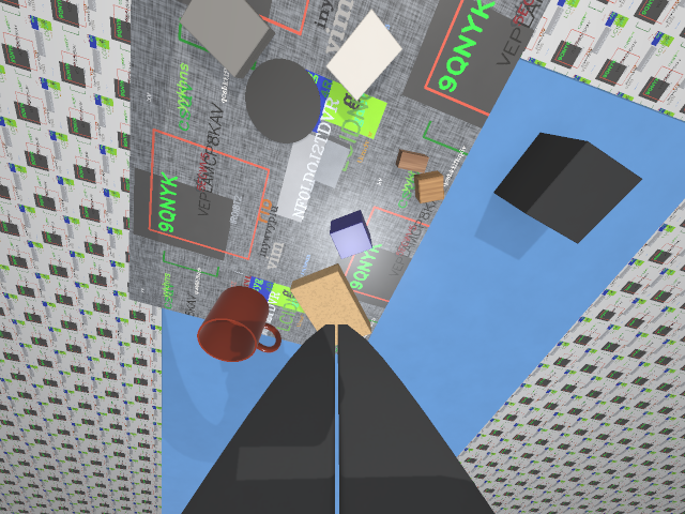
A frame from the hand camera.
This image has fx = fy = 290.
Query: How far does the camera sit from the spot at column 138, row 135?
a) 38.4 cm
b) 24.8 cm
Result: a) 38.4 cm
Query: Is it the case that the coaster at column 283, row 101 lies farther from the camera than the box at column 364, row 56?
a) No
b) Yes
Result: b) Yes
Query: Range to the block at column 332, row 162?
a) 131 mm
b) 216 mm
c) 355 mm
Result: c) 355 mm
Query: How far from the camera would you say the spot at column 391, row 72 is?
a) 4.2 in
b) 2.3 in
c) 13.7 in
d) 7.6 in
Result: c) 13.7 in
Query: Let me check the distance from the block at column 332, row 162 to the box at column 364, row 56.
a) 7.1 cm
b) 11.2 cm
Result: b) 11.2 cm
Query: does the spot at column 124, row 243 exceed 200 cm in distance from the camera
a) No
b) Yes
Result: a) No
